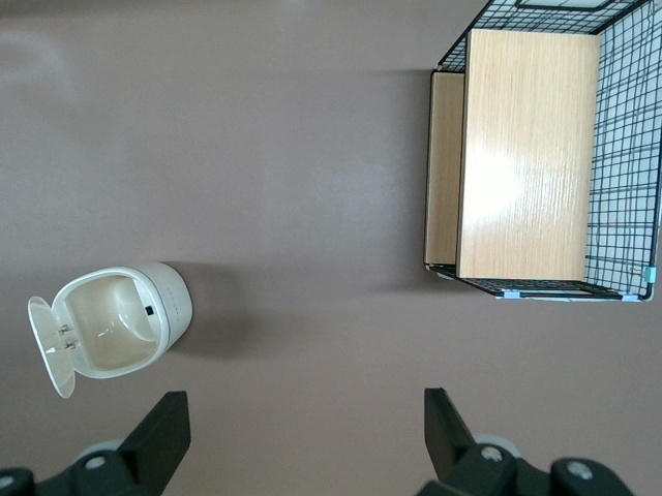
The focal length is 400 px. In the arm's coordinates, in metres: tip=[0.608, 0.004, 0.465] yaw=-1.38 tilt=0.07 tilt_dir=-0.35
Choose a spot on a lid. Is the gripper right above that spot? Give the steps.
Lid: pixel (52, 341)
Going straight down, the gripper lands at: (319, 264)
Error right in the image ≈ -0.267 m
Error up in the image ≈ -0.050 m
Image right, in the arm's axes = (cos(yaw), sin(yaw)) = (cos(-1.38), sin(-1.38)) = (0.190, -0.982)
Image up, in the arm's axes = (-sin(yaw), cos(yaw)) = (0.982, 0.190)
Move = error right · image right + error up · image up = -0.267 · (0.190, -0.982) + (-0.050) · (0.982, 0.190) = (-0.100, 0.253) m
Goal = tip + move = (0.608, 0.004) + (-0.100, 0.253) = (0.508, 0.257) m
Distance to move = √((-0.100)² + 0.253²) = 0.272 m
Lined up (within 0.02 m)? 0.272 ≥ 0.02, so no
